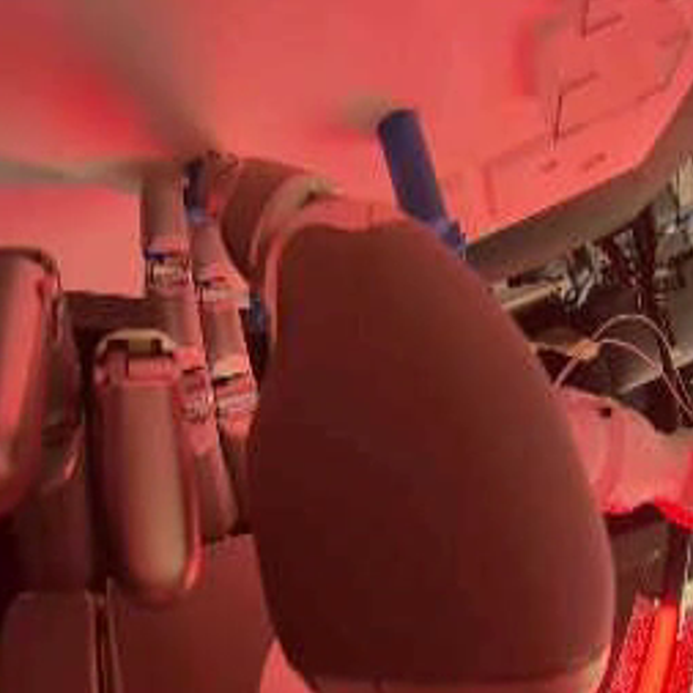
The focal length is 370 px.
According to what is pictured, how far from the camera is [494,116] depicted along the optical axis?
0.16 m

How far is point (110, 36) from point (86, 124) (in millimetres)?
28

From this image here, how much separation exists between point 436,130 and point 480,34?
0.158 feet

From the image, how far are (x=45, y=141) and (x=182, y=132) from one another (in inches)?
1.71

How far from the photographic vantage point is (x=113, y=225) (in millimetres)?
132

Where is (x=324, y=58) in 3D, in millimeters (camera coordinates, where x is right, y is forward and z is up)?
(-5, 97, 69)

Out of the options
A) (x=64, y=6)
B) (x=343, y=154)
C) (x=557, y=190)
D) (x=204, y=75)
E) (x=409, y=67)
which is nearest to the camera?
(x=64, y=6)

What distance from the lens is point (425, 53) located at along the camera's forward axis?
10.8cm

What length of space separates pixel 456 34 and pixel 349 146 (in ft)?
0.18

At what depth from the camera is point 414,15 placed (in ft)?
0.30

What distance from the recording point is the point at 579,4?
0.09 meters

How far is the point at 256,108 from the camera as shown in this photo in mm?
104

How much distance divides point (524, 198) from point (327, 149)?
19.5 cm

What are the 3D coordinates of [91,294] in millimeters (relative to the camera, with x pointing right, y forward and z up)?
(-156, 190, 24)

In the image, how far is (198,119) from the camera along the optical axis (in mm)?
98

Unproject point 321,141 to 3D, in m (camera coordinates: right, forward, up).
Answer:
(-0.008, 0.132, 0.063)

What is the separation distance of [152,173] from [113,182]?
1.4cm

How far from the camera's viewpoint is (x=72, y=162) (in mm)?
90

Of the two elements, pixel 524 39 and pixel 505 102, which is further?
pixel 505 102

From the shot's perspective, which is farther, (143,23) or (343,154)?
(343,154)

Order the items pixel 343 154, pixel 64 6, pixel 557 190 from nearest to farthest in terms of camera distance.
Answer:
pixel 64 6 < pixel 343 154 < pixel 557 190

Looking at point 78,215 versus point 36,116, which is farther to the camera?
point 78,215

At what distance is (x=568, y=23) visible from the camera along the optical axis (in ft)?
0.34
